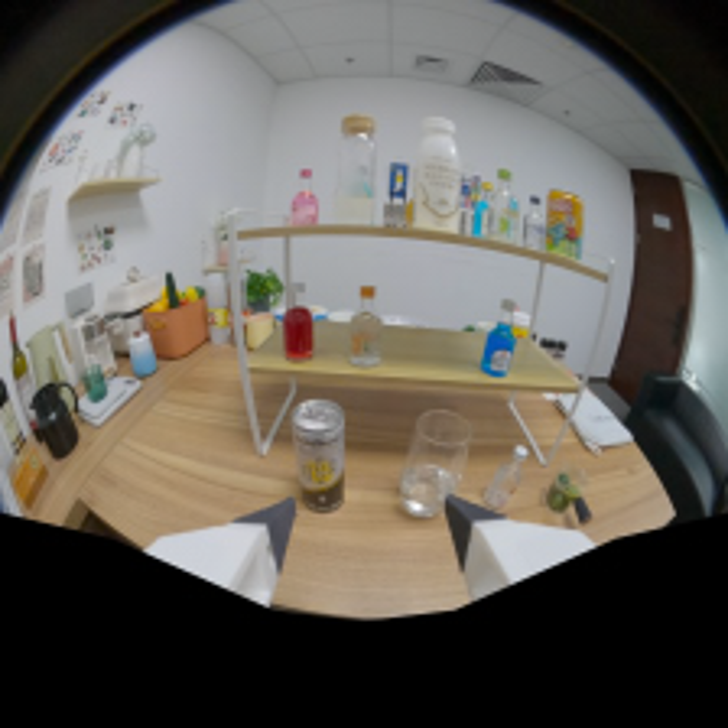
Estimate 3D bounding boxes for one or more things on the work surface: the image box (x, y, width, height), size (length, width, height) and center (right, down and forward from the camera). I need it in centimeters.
- beverage can: [292, 400, 52, 114]; [4.9, 4.2, 14.8]; [-4.8, 11.9, 30.3] cm
- clear drinking glass: [400, 410, 71, 107]; [6.7, 6.5, 13.4]; [8.1, 12.9, 31.3] cm

